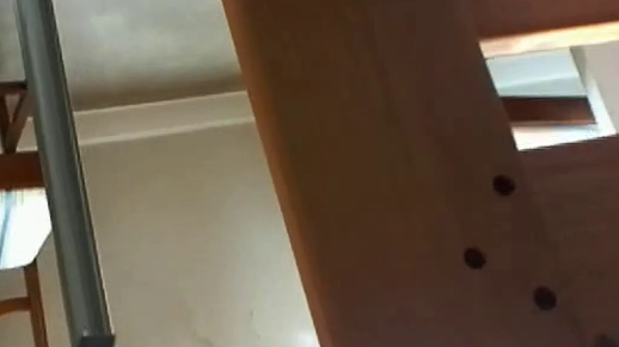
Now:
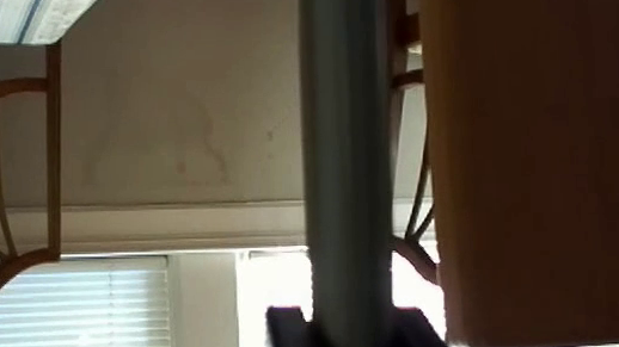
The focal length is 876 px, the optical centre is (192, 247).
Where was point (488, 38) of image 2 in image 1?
[314, 149]
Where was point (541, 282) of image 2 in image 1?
[407, 343]
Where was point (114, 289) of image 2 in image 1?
out of view
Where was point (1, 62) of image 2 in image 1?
out of view
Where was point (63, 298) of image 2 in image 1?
out of view
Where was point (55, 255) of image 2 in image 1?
out of view
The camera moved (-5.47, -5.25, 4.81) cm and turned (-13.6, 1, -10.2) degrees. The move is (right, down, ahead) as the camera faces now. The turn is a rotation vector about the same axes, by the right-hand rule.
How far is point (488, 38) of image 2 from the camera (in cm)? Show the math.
Same point in image 1: (314, 149)
Lens distortion: small
Corrected for the turn = (314, 149) rotated by (13.6, -1, 10.2) degrees = (340, -46)
Disparity in x = 340 - 488 = -148 px
Pixels from centre = 340 - 192 = 148 px
Depth = (focal length · move right - pixels from centre · move ahead) / disparity = (876 · (-5.47) - 148 · 4.81) / (-148) = (-4791.72 - 711.88) / (-148) = -5503.6 / (-148) = 37.2 cm
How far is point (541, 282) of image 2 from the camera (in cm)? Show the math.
Same point in image 1: (407, 343)
Lens distortion: small
Corrected for the turn = (407, 343) rotated by (13.6, -1, 10.2) degrees = (389, 170)
Disparity in x = 389 - 541 = -152 px
Pixels from centre = 389 - 192 = 197 px
Depth = (focal length · move right - pixels from centre · move ahead) / disparity = (876 · (-5.47) - 197 · 4.81) / (-152) = (-4791.72 - 947.57) / (-152) = -5739.29 / (-152) = 37.8 cm
